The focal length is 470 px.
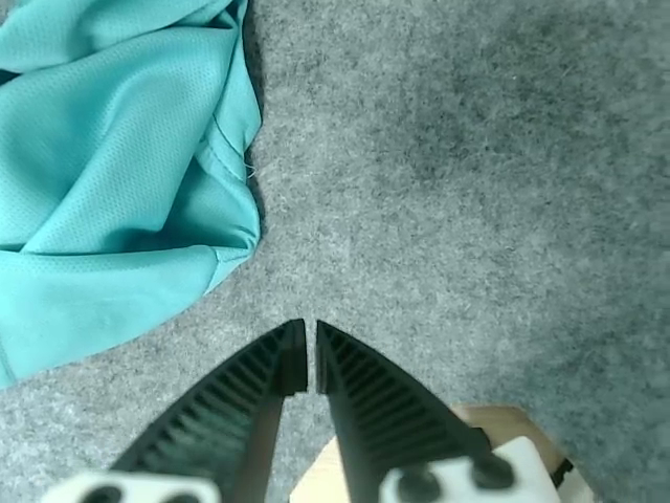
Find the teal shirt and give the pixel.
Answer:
[106,157]

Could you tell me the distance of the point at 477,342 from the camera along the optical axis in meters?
0.234

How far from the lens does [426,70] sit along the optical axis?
0.635 ft

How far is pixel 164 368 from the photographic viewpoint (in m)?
0.242

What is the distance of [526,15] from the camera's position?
0.185m

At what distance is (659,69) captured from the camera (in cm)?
19.3

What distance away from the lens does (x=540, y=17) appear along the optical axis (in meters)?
0.185

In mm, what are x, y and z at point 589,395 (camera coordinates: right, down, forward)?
(133, 75, 242)

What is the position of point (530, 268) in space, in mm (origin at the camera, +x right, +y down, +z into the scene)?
(94, 10, 219)

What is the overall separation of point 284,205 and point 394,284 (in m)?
0.064

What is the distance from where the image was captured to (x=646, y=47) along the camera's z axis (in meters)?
0.191

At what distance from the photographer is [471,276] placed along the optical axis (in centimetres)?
22.2

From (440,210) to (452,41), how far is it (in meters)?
0.069

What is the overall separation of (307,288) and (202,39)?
11.5cm

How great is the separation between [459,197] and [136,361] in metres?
0.177
